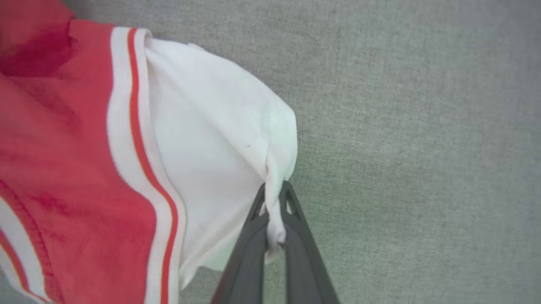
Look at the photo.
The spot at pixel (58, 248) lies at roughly 10.8 centimetres from the camera.
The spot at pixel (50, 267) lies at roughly 10.8 centimetres from the camera.
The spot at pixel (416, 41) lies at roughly 13.0 centimetres from the camera.
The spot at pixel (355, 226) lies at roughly 12.8 centimetres from the camera.
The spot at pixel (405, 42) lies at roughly 13.0 centimetres from the camera.
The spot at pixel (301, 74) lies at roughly 12.6 centimetres from the camera.
